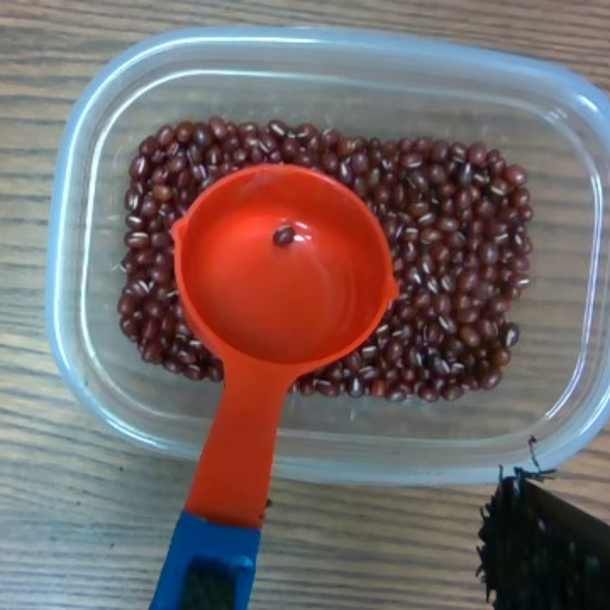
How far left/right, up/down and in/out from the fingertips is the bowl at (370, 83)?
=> To get to the bowl at (370, 83): 40 mm to the right, 63 mm up and 91 mm forward.
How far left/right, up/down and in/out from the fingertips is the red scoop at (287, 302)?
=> To get to the red scoop at (287, 302): 19 mm to the right, 0 mm up and 84 mm forward.
